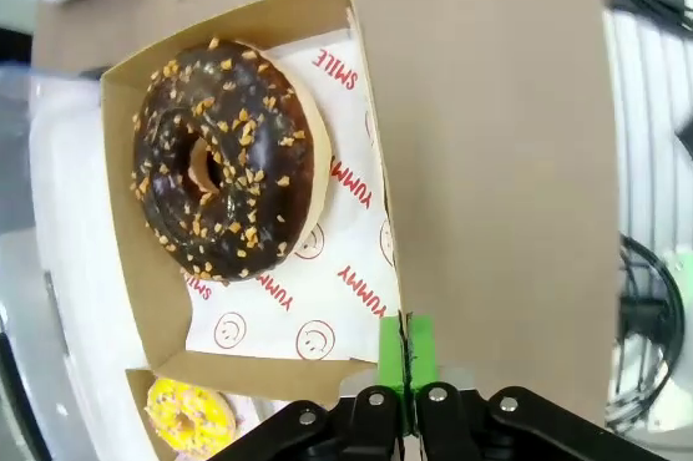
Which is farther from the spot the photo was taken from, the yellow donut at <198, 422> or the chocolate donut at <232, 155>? the yellow donut
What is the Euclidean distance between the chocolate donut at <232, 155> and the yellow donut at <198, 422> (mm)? 328 millimetres
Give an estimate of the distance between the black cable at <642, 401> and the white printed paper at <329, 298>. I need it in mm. 451 millimetres
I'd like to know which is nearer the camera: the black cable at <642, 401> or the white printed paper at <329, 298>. the white printed paper
